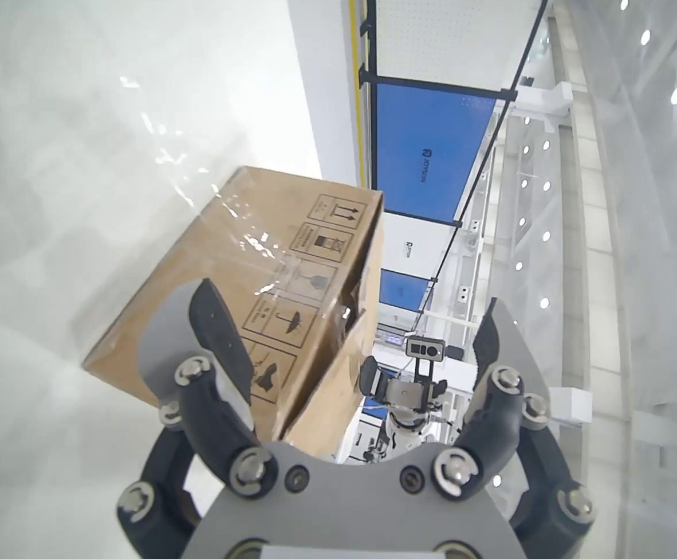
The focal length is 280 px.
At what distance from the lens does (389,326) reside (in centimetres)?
602.6

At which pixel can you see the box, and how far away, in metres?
(268,260), 0.233 metres

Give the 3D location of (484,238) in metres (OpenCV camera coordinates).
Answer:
(3.553, -1.007, 6.451)

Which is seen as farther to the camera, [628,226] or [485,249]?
[485,249]

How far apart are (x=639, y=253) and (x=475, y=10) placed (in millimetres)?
5112

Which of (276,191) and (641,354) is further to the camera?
(641,354)

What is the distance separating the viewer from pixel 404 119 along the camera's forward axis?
232.6 centimetres

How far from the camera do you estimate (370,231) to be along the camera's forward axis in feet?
0.848

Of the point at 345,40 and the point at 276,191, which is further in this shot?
the point at 345,40

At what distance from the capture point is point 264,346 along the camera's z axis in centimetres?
19.3

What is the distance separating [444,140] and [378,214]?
2540mm

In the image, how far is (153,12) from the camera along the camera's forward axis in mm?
184

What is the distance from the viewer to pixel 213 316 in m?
0.102

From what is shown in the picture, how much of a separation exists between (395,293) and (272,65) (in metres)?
4.644

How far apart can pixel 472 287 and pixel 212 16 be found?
22.838 ft

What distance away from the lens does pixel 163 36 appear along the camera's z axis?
19.6 cm

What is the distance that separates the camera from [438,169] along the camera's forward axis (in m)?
2.622

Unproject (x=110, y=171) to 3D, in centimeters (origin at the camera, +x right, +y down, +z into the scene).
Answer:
(-15.8, -7.4, 19.1)
